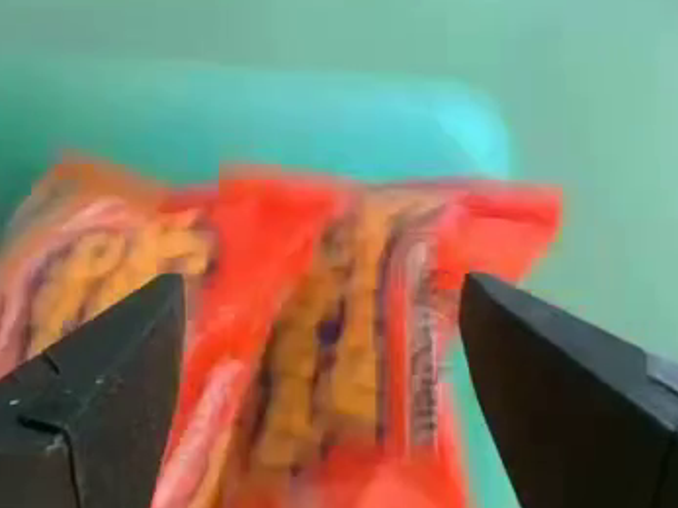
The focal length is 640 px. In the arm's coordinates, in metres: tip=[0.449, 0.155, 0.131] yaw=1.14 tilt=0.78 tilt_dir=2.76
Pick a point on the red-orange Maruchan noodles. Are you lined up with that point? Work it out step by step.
Red-orange Maruchan noodles: at (301, 342)
Going straight down, the gripper lands at: (333, 371)
Error right in the image ≈ -0.009 m
Error up in the image ≈ 0.009 m
Image right, in the arm's axes = (cos(yaw), sin(yaw)) = (cos(1.14), sin(1.14)) = (0.418, 0.909)
Image up, in the arm's axes = (-sin(yaw), cos(yaw)) = (-0.909, 0.418)
Move = error right * image right + error up * image up = -0.009 * (0.418, 0.909) + 0.009 * (-0.909, 0.418) = (-0.012, -0.004) m
Goal = tip + move = (0.449, 0.155) + (-0.012, -0.004) = (0.437, 0.151) m
Distance to move = sqrt((-0.012)^2 + (-0.004)^2) = 0.013 m
Lined up (within 0.02 m)? 0.013 < 0.02, so yes
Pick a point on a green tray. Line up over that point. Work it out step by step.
Green tray: at (245, 116)
Going straight down, the gripper lands at: (333, 371)
Error right in the image ≈ -0.026 m
Error up in the image ≈ 0.083 m
Image right, in the arm's axes = (cos(yaw), sin(yaw)) = (cos(1.14), sin(1.14)) = (0.418, 0.909)
Image up, in the arm's axes = (-sin(yaw), cos(yaw)) = (-0.909, 0.418)
Move = error right * image right + error up * image up = -0.026 * (0.418, 0.909) + 0.083 * (-0.909, 0.418) = (-0.086, 0.011) m
Goal = tip + move = (0.449, 0.155) + (-0.086, 0.011) = (0.363, 0.166) m
Distance to move = sqrt((-0.086)^2 + 0.011^2) = 0.087 m
Lined up before the move (within 0.02 m)? 0.087 >= 0.02, so no
